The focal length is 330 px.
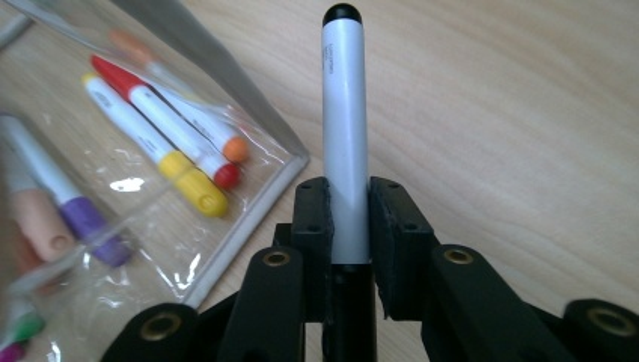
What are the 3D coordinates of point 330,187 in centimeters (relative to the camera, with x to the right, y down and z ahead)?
(0.4, 0.2, 10.1)

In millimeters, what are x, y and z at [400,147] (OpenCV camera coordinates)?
(48, -20, 193)

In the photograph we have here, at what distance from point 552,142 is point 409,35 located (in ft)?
0.351

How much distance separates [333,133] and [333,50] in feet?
0.087

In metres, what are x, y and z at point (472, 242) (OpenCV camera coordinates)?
(0.083, 0.033, 0.176)

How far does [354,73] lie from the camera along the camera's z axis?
4.04 inches

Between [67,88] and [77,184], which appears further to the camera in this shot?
[67,88]

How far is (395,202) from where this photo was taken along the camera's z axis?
0.086 meters

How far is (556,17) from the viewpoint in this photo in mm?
204

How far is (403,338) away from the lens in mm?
167

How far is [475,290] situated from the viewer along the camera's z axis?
0.197 feet

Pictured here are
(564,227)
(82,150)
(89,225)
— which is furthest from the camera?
(82,150)

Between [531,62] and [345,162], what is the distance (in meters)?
0.171

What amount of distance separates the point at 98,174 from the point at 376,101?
18.2cm

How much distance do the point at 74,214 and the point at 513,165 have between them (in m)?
0.256

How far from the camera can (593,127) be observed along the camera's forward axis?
184mm

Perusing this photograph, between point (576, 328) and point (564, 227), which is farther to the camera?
point (564, 227)

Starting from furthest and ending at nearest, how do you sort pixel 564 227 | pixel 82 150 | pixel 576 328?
pixel 82 150
pixel 564 227
pixel 576 328

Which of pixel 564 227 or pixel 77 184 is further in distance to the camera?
pixel 77 184

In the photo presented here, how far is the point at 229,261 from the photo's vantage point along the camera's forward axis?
179 mm

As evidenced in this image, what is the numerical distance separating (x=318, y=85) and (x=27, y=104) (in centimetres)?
20.5

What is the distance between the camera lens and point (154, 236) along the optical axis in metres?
0.194

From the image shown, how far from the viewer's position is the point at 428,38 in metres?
0.209
